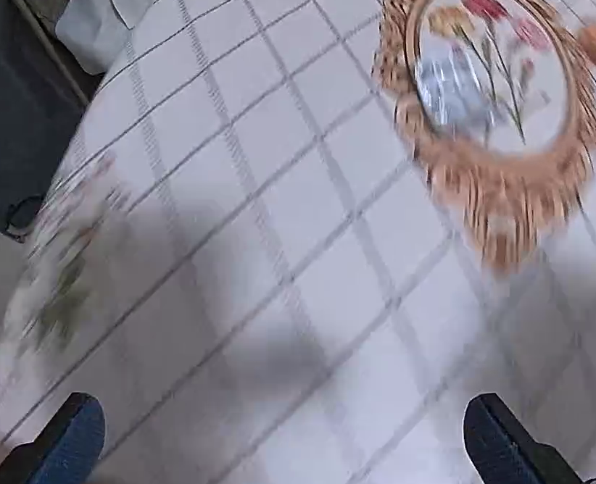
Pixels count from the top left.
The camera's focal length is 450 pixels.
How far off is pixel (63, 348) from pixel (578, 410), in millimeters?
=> 356
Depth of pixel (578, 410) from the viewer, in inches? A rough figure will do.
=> 10
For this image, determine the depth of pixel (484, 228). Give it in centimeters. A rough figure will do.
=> 29
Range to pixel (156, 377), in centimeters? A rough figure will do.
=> 26
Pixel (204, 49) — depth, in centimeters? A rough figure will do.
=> 35
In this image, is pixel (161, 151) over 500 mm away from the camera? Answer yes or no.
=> No.
